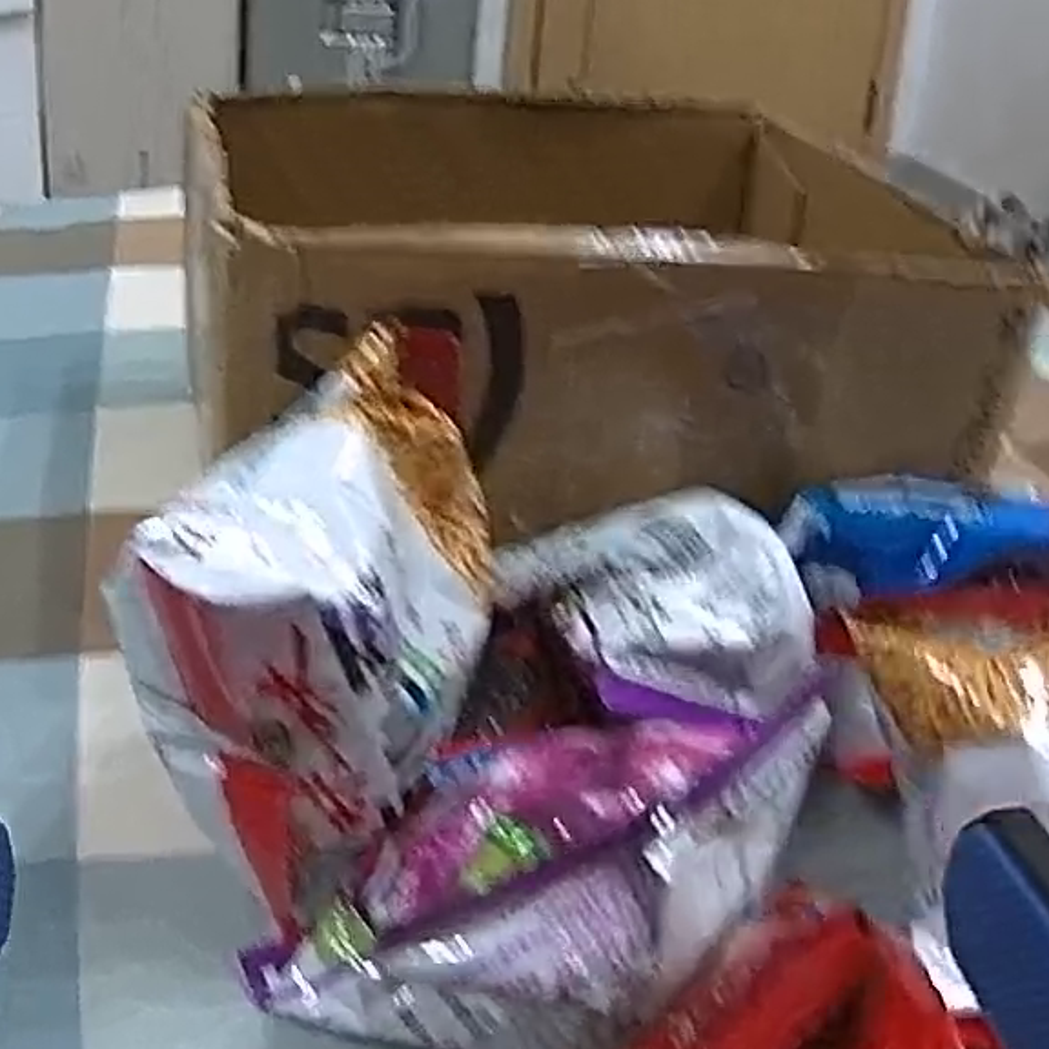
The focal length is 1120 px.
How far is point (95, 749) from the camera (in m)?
0.245
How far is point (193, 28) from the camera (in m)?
1.653
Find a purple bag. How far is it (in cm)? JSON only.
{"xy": [527, 895], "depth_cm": 15.3}
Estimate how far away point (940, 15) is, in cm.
275.4
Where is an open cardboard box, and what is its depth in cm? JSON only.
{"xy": [618, 339], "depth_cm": 24.0}
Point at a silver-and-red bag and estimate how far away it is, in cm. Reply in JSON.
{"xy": [308, 640], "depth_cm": 16.5}
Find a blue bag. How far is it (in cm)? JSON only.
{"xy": [927, 530], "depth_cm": 21.5}
